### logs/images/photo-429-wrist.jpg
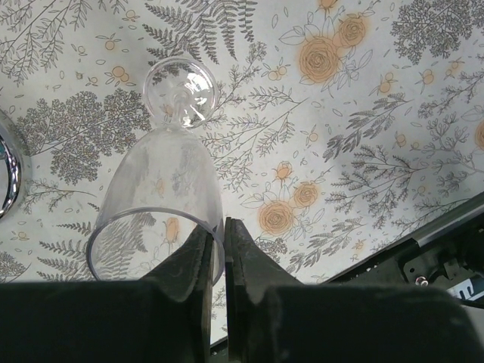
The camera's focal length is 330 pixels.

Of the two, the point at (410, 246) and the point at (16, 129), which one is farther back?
the point at (410, 246)
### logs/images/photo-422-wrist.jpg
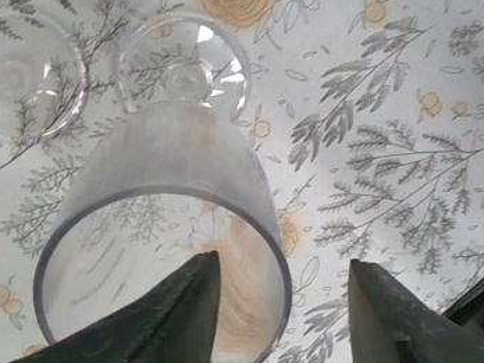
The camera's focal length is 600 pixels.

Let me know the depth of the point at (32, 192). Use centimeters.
roughly 32.9 centimeters
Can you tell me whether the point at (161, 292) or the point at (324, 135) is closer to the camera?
the point at (161, 292)
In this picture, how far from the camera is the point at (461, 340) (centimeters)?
roughly 9.0 centimeters
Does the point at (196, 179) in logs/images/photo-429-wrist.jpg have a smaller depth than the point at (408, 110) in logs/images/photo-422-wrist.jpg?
yes
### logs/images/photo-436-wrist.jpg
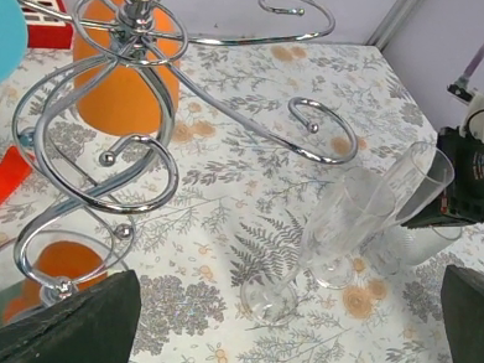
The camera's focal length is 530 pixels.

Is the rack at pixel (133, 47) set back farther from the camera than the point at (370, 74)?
no
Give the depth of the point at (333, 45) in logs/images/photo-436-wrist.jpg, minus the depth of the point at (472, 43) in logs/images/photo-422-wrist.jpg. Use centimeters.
68.0 centimeters
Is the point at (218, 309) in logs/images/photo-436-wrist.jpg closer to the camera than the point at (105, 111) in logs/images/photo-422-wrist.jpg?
no
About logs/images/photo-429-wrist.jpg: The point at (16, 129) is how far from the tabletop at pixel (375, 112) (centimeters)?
roughly 36.4 centimeters
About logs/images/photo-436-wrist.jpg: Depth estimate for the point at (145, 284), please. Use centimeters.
roughly 55.2 centimeters
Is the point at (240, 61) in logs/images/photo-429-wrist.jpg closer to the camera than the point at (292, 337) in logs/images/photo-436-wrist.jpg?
yes
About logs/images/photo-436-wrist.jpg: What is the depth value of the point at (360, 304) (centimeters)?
roughly 64.1 centimeters
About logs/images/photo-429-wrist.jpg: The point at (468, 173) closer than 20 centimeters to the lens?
no
